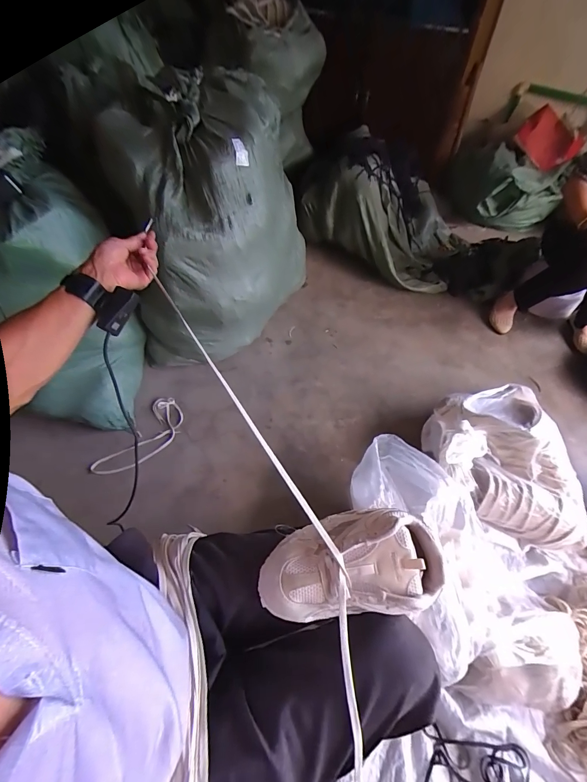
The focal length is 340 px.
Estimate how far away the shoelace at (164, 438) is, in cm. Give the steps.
Edge pixels: (95, 475), (172, 398)
Actual size: about 35.1 cm
Size in the image = sqrt((172 - 95)^2 + (475 - 398)^2) = 109 px
Depth = focal length * actual size / size in the image = 340 * 35.1 / 109 = 109.5 cm
